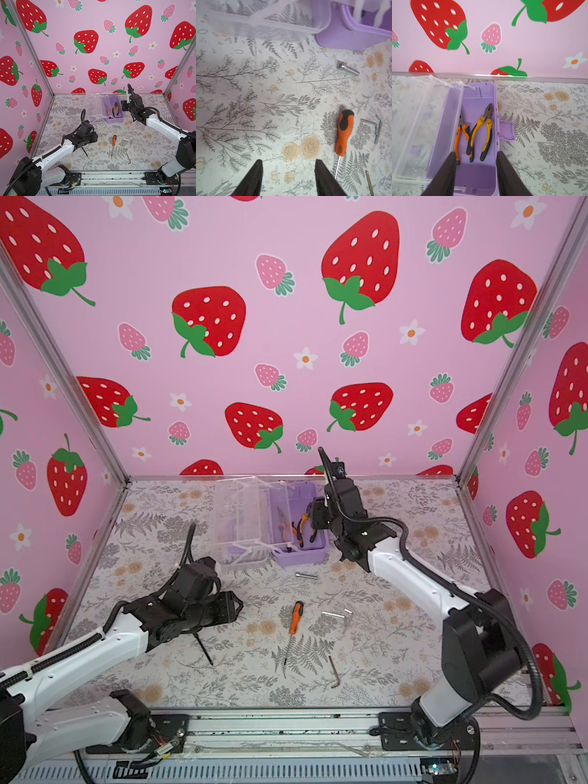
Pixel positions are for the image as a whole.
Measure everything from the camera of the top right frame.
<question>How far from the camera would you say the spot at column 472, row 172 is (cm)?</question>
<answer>It's roughly 28.1 cm from the lens.</answer>
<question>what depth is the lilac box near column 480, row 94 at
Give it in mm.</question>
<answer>About 392 mm from the camera.</answer>
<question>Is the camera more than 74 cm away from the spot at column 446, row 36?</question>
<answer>No.</answer>
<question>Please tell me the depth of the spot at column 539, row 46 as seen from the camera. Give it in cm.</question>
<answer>Maybe 37.0 cm.</answer>
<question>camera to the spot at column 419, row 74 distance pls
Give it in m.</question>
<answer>It's roughly 0.523 m from the lens.</answer>
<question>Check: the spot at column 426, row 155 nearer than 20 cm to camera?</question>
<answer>No.</answer>
